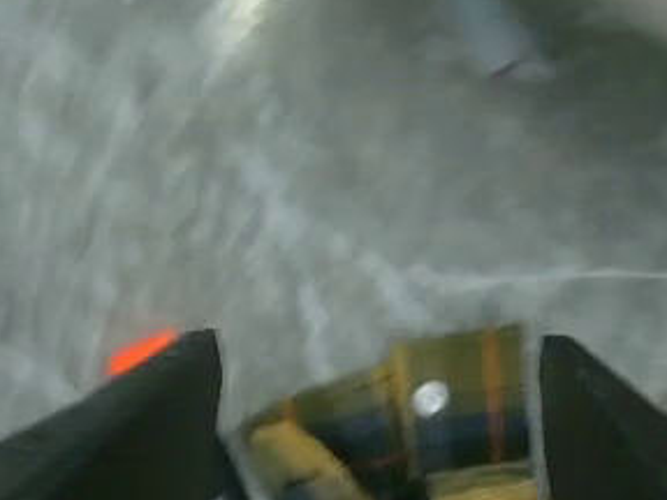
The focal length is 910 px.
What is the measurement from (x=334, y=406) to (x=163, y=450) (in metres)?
0.259

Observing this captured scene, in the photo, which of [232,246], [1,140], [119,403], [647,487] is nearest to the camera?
[647,487]

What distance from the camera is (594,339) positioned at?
0.399m

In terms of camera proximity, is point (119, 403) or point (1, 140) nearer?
point (119, 403)

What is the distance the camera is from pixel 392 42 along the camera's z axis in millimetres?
361

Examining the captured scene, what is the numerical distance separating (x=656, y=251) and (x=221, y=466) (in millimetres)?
210

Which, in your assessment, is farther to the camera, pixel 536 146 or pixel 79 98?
pixel 536 146

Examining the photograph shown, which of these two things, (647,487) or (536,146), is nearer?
(647,487)

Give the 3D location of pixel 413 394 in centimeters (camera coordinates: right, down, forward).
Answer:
(3.3, 5.9, 37.0)

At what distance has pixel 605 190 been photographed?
1.281 ft

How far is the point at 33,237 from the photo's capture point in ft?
1.122

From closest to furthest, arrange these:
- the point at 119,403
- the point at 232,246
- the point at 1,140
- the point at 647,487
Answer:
the point at 647,487, the point at 119,403, the point at 1,140, the point at 232,246

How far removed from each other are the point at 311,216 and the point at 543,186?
0.101 meters

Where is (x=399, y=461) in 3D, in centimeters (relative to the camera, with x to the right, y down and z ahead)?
(2.8, 8.8, 37.7)

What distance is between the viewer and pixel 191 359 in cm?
13.3

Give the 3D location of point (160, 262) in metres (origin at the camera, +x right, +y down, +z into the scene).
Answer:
(-0.065, 0.005, 0.353)

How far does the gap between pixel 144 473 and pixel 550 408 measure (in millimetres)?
59

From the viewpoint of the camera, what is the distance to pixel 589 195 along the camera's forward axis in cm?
38.9

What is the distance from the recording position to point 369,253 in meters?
0.371

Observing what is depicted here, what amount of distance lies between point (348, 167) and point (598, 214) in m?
0.114

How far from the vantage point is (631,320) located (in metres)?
0.402

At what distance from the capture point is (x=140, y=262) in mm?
352

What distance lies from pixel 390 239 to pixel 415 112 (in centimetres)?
5.3
